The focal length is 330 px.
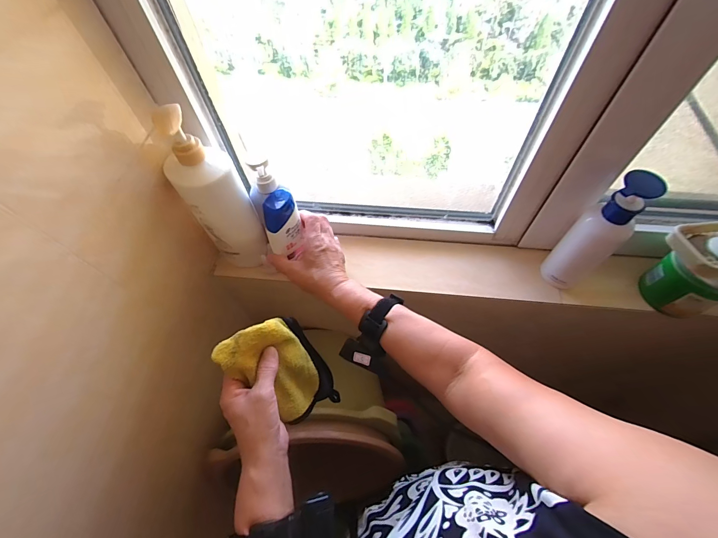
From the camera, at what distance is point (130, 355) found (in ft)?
1.42

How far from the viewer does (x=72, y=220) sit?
1.093 ft

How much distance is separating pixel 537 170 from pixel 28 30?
1.783ft

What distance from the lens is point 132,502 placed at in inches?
17.99

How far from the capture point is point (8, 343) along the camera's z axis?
11.04 inches

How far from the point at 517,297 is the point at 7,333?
0.62 m

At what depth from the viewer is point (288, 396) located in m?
0.42

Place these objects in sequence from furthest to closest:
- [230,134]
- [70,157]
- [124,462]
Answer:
1. [230,134]
2. [124,462]
3. [70,157]

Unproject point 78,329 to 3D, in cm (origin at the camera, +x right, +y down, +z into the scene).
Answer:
(-29.1, 6.3, 34.7)

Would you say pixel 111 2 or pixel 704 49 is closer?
pixel 704 49

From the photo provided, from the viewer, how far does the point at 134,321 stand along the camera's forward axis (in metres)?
0.43

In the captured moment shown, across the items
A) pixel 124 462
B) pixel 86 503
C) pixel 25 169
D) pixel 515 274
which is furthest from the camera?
pixel 515 274

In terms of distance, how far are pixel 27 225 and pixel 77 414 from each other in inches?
8.13

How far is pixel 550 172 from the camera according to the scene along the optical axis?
447 millimetres

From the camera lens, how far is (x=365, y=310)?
0.45m

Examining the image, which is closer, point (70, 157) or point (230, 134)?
point (70, 157)

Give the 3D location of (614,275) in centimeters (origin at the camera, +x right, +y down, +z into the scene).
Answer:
(42.4, 1.0, 55.5)

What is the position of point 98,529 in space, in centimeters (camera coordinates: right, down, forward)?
(-31.6, 31.5, 40.6)

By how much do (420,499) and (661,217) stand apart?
1.836 ft

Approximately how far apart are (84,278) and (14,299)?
0.07 meters

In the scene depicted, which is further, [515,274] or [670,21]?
[515,274]

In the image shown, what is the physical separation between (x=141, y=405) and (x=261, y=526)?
25.4cm

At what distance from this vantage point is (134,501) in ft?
1.51
